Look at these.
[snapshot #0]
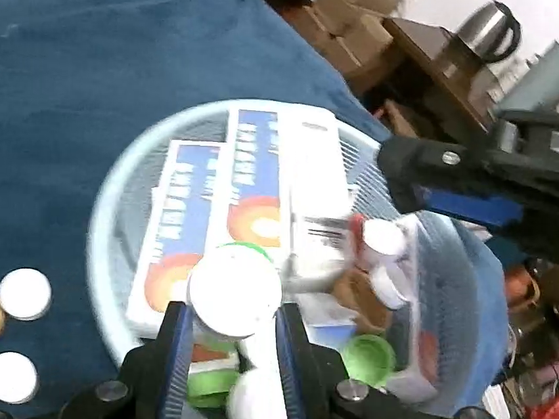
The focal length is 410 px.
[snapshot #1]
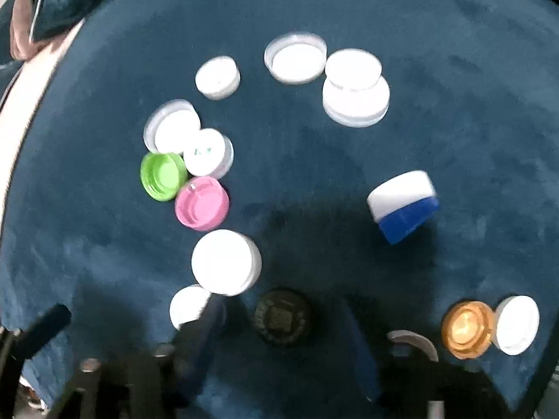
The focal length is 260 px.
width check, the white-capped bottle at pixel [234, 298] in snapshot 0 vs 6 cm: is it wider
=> no
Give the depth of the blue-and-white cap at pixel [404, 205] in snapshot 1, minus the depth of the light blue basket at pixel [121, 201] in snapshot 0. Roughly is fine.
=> -12 cm
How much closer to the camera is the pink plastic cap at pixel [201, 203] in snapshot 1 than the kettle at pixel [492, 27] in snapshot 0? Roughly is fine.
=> 85 cm
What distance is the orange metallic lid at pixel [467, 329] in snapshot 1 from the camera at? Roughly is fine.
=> 9 cm
